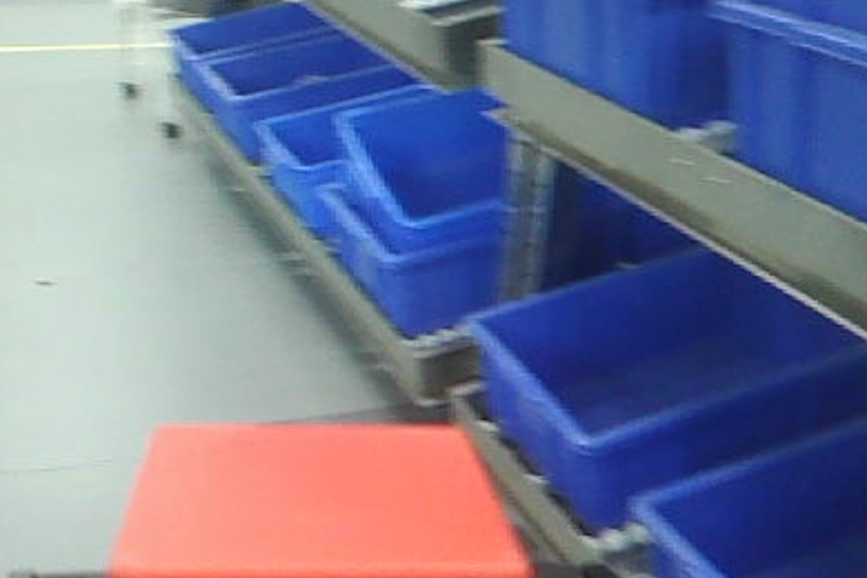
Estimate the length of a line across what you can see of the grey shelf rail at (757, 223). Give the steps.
Real size ≈ 7.3 cm
Opposite edges: (736, 260), (781, 184)
Size in the image = √((781 − 736)² + (260 − 184)²) = 88 px
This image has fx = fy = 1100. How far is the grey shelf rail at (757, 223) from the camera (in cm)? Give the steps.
Depth = focal length × real size ÷ size in the image = 1100 × 7.3 ÷ 88 = 91.2 cm
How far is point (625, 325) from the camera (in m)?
1.577
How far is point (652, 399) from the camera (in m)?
1.523
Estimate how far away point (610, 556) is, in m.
1.322
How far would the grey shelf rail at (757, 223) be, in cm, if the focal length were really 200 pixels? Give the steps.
Depth = focal length × real size ÷ size in the image = 200 × 7.3 ÷ 88 = 16.6 cm
